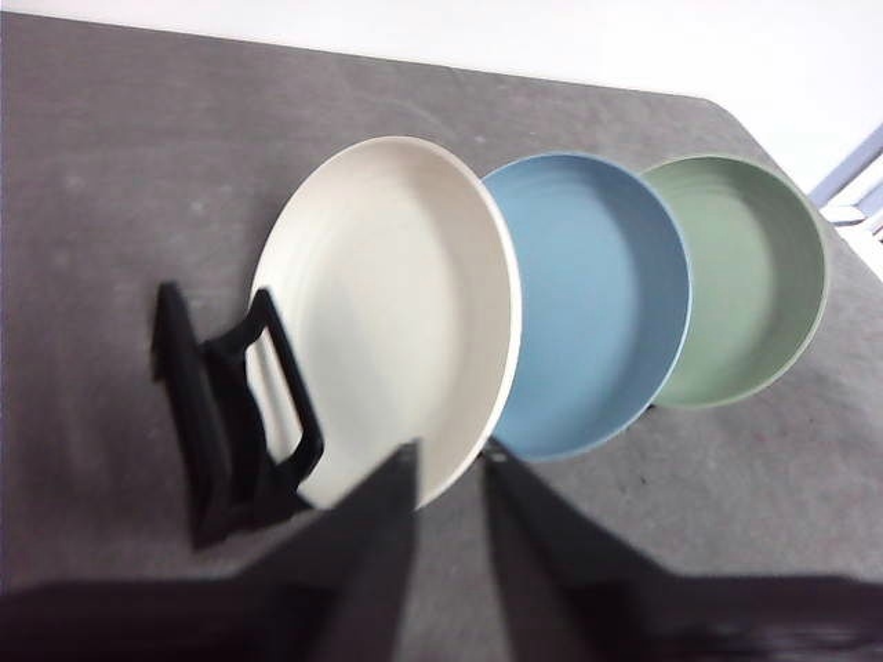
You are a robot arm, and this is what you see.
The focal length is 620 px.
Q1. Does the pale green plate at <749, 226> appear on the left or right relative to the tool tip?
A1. right

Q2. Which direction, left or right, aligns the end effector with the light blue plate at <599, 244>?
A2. right

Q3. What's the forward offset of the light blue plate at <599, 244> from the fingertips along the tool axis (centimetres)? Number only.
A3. 28.7

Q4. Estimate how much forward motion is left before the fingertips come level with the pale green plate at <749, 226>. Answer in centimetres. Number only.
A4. 36.2

